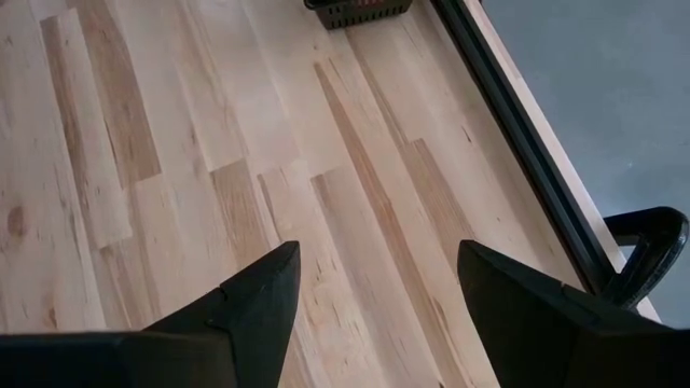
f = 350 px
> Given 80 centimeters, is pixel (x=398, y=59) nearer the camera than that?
yes
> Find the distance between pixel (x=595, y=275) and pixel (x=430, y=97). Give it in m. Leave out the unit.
0.211
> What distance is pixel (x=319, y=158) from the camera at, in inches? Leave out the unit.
13.2
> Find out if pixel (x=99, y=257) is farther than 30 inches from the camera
no
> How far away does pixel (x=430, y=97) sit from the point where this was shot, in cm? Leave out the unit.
34.1
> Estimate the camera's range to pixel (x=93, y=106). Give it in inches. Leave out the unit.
14.4
